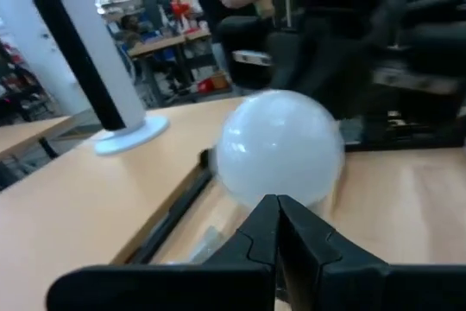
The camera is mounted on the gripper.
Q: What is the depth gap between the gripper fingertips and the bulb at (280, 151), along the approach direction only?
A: Around 0.015 m
